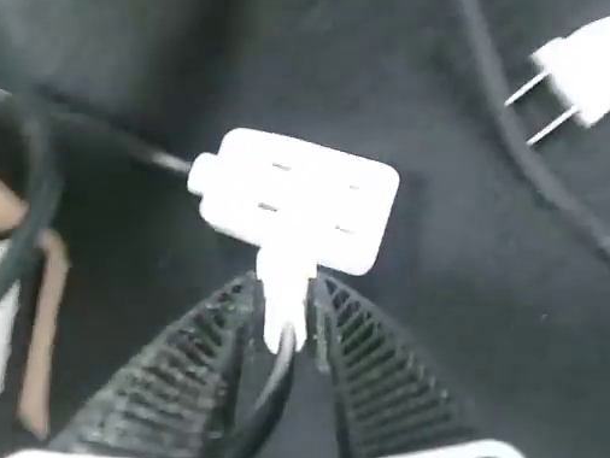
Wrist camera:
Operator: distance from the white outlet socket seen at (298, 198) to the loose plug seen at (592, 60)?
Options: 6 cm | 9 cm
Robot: 9 cm
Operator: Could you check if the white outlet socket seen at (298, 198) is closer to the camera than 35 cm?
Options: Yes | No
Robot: Yes
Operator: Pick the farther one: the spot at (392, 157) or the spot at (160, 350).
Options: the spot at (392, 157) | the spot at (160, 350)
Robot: the spot at (392, 157)
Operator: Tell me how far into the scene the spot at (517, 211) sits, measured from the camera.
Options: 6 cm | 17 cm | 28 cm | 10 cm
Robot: 17 cm
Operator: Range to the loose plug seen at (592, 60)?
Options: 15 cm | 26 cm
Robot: 15 cm
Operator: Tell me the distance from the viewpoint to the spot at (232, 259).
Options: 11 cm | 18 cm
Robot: 18 cm
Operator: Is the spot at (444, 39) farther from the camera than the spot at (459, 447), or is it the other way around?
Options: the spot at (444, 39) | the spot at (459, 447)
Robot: the spot at (444, 39)
